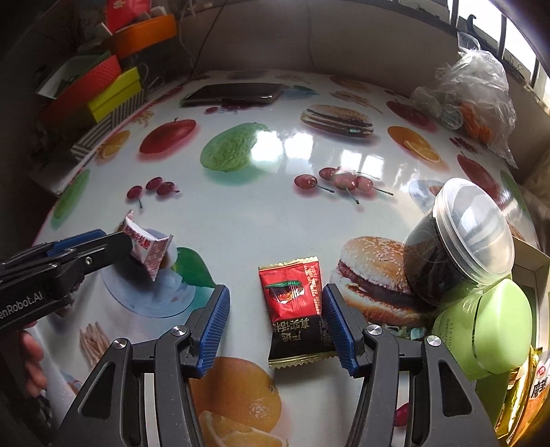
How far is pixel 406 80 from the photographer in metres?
0.304

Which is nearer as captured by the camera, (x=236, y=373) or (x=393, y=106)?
(x=236, y=373)

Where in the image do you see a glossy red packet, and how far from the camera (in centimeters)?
(295, 304), 11.0 centimeters

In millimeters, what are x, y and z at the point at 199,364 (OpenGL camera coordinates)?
(-27, -48, -64)

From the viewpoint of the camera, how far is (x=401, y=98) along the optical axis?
29.5 cm

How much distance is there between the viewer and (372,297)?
121 millimetres

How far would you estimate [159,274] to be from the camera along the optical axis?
136mm

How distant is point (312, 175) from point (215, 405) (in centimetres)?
18.8

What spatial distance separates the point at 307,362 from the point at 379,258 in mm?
86

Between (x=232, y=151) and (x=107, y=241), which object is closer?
(x=107, y=241)

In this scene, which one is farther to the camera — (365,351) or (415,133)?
(415,133)

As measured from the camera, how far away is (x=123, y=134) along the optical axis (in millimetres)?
263

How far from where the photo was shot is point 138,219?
0.165 metres

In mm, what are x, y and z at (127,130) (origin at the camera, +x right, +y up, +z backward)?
(-254, 179, -270)

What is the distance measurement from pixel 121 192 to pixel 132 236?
9.6cm

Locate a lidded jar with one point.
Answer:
(461, 240)

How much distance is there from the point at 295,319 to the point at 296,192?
0.101 meters

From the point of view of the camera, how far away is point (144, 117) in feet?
0.938

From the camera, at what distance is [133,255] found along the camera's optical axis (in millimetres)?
130
